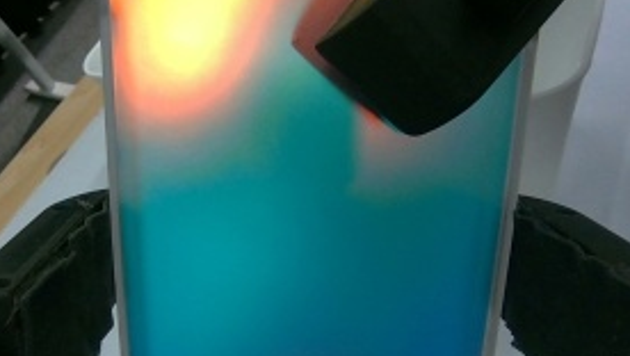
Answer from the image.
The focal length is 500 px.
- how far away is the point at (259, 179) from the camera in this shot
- About 7.6 cm
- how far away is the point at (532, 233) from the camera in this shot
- About 8.3 cm
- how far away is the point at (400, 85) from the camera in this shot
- About 7.6 cm
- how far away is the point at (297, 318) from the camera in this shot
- About 8.1 cm
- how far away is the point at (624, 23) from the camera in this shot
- About 33.5 cm
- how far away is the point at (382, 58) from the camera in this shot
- About 7.4 cm
